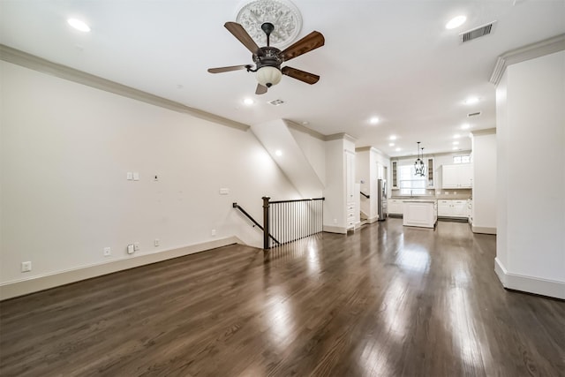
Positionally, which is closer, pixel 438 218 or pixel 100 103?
pixel 100 103

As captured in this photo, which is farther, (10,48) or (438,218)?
(438,218)

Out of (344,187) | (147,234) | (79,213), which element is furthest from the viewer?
(344,187)

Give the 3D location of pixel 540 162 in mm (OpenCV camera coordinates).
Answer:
(3111, -319, 2613)

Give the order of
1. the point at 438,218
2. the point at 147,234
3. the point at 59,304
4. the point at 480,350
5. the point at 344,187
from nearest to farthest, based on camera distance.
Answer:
the point at 480,350
the point at 59,304
the point at 147,234
the point at 344,187
the point at 438,218

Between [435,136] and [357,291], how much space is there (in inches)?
249

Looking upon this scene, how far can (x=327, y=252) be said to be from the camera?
4.54 metres

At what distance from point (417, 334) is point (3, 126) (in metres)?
5.02

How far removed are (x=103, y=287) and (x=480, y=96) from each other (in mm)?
6760

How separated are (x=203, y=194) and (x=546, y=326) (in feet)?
16.6

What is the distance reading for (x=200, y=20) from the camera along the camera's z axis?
83.8 inches

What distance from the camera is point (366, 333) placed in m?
1.96

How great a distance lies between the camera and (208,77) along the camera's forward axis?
319 cm

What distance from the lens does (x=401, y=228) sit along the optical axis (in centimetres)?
738

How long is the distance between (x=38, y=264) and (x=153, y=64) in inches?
118

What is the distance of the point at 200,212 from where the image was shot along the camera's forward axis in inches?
180

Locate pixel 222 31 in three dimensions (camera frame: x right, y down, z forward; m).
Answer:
(-0.62, -1.64, 2.27)

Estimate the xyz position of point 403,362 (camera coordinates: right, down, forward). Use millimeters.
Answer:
(907, 1300, 1621)

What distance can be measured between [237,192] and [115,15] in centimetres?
372

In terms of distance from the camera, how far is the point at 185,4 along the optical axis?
1950 mm

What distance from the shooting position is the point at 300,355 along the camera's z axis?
1.71m

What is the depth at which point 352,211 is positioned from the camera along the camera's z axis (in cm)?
695

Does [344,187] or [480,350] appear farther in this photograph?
[344,187]
